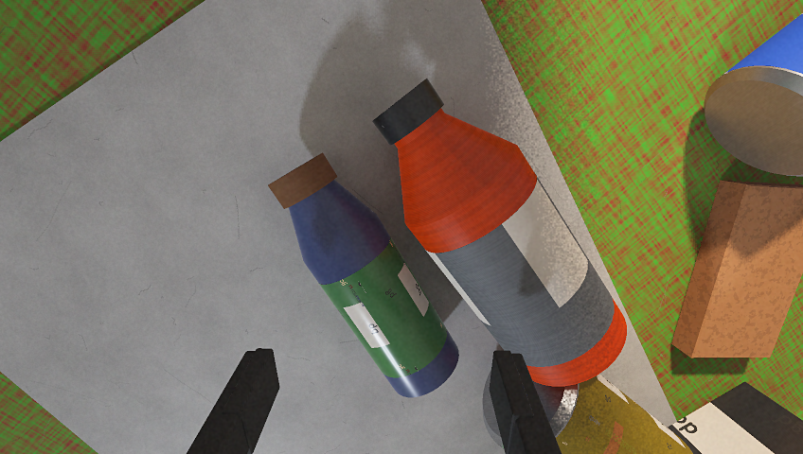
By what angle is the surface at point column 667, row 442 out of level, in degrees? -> 62
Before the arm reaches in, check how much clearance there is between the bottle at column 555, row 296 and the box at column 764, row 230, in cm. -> 8.0
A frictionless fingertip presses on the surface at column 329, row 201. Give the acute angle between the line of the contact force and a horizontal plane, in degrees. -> 55
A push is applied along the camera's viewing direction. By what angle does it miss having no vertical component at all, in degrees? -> 73
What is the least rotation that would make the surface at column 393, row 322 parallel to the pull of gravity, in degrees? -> 81
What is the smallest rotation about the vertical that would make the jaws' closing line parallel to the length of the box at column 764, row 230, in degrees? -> 86
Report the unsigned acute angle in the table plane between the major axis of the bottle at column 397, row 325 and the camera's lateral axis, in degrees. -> 61
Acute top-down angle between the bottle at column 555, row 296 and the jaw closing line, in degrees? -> 53
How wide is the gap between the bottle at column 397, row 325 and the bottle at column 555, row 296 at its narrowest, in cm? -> 1.1
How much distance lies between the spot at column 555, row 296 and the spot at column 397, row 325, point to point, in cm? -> 7.3
